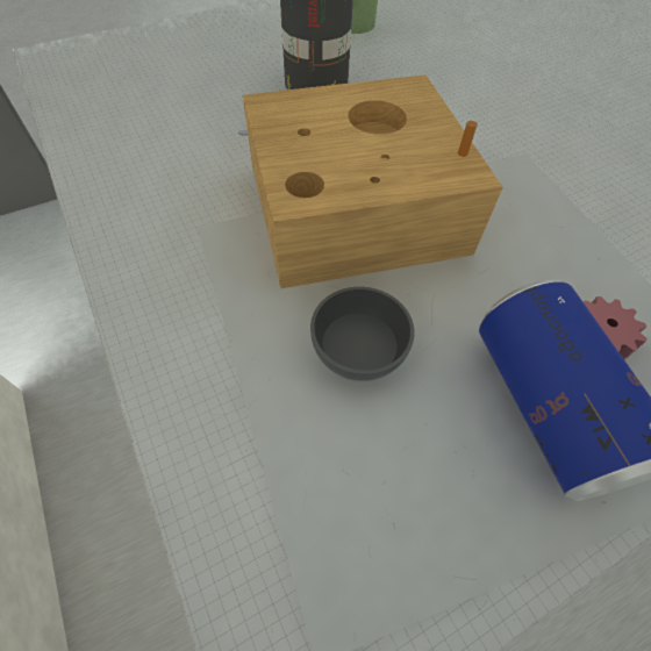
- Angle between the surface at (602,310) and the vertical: 90°
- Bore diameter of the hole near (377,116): 4.8 centimeters
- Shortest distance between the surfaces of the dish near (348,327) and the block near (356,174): 2.9 centimeters
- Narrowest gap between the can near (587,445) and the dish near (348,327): 4.4 centimeters
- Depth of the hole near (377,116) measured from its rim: 2.0 centimeters
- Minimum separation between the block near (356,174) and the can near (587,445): 7.9 centimeters
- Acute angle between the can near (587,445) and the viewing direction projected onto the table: 16°
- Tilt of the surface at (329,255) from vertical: 0°
